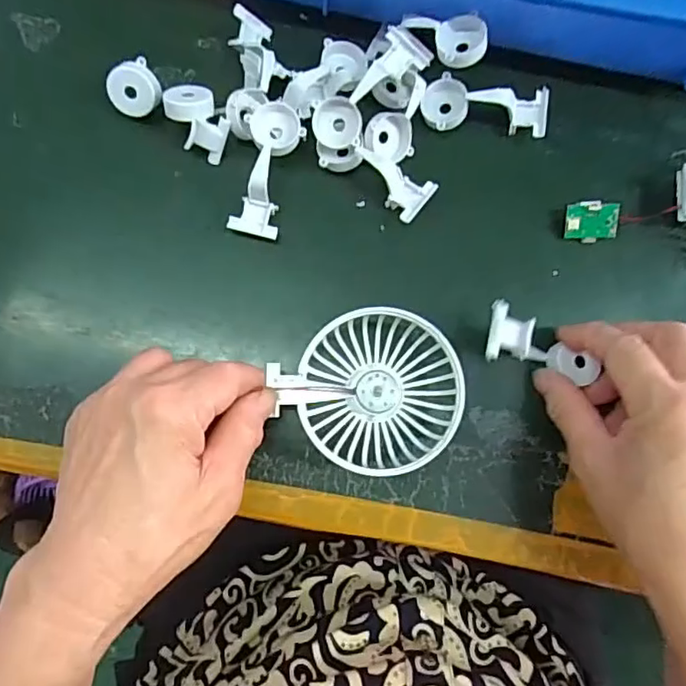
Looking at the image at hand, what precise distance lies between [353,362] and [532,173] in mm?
160

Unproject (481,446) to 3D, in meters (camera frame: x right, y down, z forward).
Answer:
(0.081, 0.061, 0.339)

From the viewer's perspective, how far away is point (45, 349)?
336mm

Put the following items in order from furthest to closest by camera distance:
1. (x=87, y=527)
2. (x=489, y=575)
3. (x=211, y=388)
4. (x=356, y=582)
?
(x=489, y=575) → (x=356, y=582) → (x=211, y=388) → (x=87, y=527)

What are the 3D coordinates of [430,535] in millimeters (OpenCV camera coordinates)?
(50, 110, 331)

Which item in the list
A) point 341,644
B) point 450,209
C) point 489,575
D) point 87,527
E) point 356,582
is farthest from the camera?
point 489,575

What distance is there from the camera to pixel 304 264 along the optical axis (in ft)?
1.17

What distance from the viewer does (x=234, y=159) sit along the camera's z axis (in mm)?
352

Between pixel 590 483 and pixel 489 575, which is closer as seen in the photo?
pixel 590 483

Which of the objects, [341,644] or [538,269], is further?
[538,269]

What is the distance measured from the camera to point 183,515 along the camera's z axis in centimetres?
24.3

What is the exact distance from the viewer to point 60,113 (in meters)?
0.35

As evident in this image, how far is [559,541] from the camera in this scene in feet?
1.09

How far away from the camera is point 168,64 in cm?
35.9

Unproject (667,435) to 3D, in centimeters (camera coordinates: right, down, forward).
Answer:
(14.7, 4.2, 26.3)

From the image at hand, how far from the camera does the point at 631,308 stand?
1.168 ft

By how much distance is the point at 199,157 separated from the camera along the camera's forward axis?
35.3 centimetres

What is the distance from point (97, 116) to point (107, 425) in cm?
20.8

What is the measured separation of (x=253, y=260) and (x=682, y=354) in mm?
240

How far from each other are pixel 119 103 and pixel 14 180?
0.08 meters

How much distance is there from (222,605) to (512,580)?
22.1cm

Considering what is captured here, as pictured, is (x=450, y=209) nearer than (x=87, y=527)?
No

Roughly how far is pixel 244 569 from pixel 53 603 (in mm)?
211
